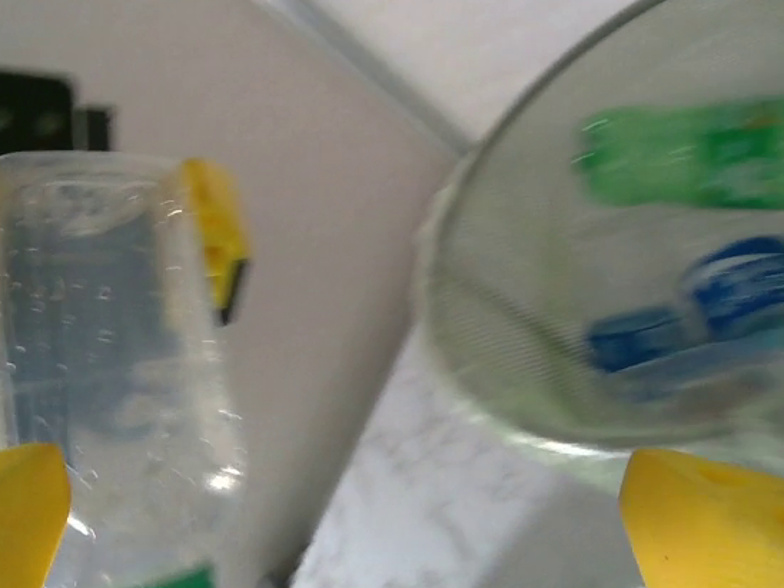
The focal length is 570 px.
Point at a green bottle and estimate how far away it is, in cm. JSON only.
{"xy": [721, 155], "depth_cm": 29.2}
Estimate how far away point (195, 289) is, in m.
0.15
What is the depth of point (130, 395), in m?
0.14
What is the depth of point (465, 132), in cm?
92.7
